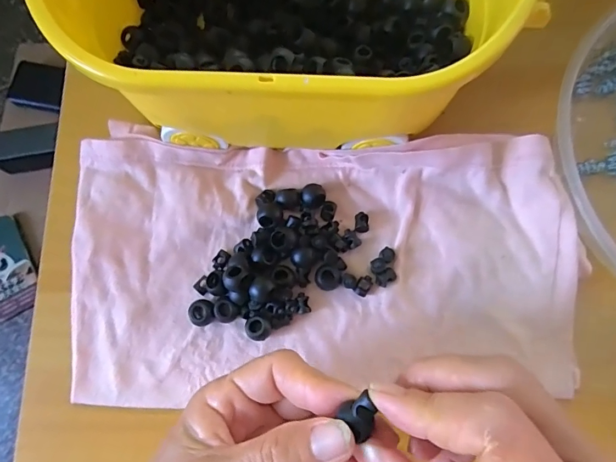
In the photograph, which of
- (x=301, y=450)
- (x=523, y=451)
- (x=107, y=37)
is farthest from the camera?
(x=107, y=37)

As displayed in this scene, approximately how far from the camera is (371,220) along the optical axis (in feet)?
0.867

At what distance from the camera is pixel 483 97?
295 mm

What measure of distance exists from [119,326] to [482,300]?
21.9cm

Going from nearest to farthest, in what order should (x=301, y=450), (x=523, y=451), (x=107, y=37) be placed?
(x=523, y=451)
(x=301, y=450)
(x=107, y=37)

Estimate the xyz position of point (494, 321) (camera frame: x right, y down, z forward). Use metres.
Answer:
(0.112, 0.054, 0.249)

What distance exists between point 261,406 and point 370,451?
0.195 feet

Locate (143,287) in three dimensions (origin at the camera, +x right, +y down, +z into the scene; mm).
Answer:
(-101, 35, 257)

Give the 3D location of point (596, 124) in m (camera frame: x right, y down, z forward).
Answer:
(0.190, -0.070, 0.276)

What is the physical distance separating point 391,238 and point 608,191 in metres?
0.143

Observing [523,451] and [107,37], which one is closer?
[523,451]

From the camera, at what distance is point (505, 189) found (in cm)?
26.1

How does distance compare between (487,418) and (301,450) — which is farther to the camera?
(301,450)

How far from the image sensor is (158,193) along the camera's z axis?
0.881 feet

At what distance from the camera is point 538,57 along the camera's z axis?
27.5cm

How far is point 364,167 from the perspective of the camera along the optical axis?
0.263 m

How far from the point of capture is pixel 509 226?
0.258 meters

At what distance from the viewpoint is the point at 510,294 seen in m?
0.250

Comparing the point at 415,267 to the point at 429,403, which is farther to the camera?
the point at 415,267

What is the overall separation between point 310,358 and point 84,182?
181 millimetres

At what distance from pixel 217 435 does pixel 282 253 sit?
0.107 m

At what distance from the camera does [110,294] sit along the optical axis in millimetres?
254

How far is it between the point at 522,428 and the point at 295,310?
13.9 cm
